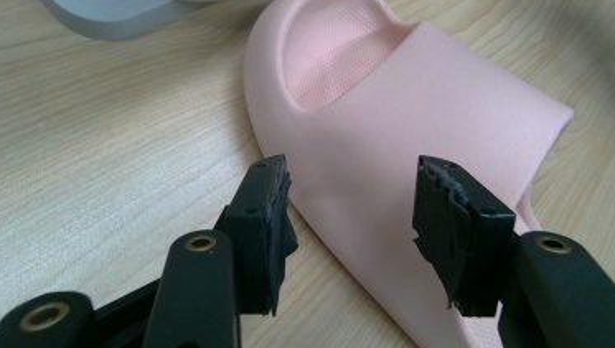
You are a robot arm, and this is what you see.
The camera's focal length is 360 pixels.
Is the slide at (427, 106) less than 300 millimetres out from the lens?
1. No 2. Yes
2
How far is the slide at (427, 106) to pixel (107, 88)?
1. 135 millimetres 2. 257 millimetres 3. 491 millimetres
1
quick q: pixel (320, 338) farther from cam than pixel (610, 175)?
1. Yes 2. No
2
